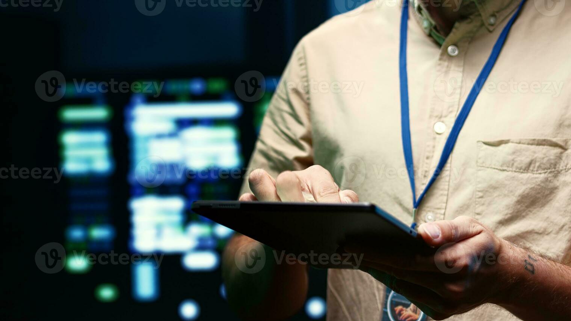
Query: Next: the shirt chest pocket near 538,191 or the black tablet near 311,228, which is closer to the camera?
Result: The black tablet is closer to the camera.
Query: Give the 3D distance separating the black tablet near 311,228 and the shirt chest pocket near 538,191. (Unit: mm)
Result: Just about 290 millimeters.
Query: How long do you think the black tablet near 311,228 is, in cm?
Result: Maybe 21.0 centimeters.
